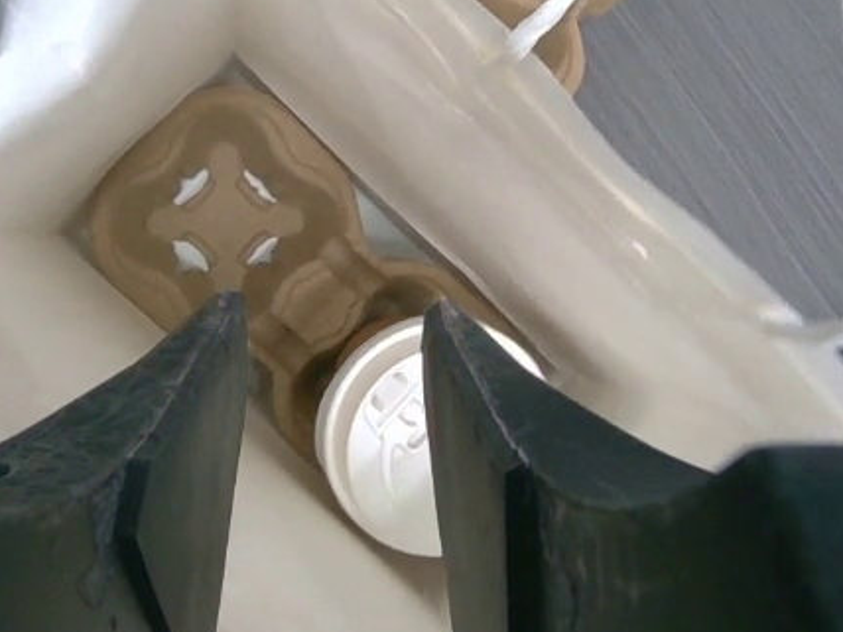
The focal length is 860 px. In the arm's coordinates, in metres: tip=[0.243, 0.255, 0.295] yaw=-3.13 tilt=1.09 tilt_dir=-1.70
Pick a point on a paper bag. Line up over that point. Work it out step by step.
Paper bag: pixel (113, 2)
Going straight down, the gripper lands at: (192, 361)
Error right in the image ≈ -0.040 m
Error up in the image ≈ 0.070 m
Image right, in the arm's axes = (cos(yaw), sin(yaw)) = (cos(-3.13), sin(-3.13)) = (-1.000, -0.012)
Image up, in the arm's axes = (-sin(yaw), cos(yaw)) = (0.012, -1.000)
Move = error right · image right + error up · image up = -0.040 · (-1.000, -0.012) + 0.070 · (0.012, -1.000) = (0.041, -0.070) m
Goal = tip + move = (0.243, 0.255) + (0.041, -0.070) = (0.284, 0.185) m
Distance to move = √(0.041² + (-0.070)²) = 0.081 m
Lined up before moving (within 0.02 m)? 0.081 ≥ 0.02, so no
